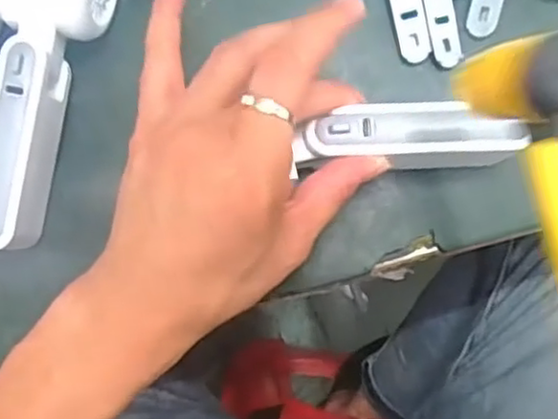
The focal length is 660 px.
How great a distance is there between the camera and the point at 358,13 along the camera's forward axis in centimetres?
27.0

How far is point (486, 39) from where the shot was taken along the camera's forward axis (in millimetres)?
354

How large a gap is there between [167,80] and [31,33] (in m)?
0.080

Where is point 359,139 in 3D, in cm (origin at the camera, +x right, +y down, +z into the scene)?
(3.6, -3.1, 30.8)

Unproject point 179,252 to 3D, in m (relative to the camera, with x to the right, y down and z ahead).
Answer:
(-0.040, 0.017, 0.264)

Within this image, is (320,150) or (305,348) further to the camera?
(305,348)

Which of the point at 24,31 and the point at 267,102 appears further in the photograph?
the point at 24,31

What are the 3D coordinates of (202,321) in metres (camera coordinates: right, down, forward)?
(-0.033, 0.049, 0.282)

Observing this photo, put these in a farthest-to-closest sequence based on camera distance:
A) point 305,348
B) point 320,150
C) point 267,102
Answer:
point 305,348 > point 320,150 > point 267,102

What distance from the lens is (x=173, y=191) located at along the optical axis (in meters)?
0.259

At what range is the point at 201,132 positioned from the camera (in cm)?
26.2

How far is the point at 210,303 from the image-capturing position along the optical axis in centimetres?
27.9

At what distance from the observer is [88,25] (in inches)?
12.86

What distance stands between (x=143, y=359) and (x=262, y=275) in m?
0.062

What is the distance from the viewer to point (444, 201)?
34.2 cm

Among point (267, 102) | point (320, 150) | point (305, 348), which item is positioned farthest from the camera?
point (305, 348)

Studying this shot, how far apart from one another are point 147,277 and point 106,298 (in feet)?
0.068

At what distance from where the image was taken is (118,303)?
0.894 feet

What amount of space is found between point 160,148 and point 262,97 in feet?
0.162

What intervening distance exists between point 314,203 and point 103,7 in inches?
6.06

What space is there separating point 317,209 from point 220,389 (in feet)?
2.117

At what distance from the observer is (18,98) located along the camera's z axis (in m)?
0.313
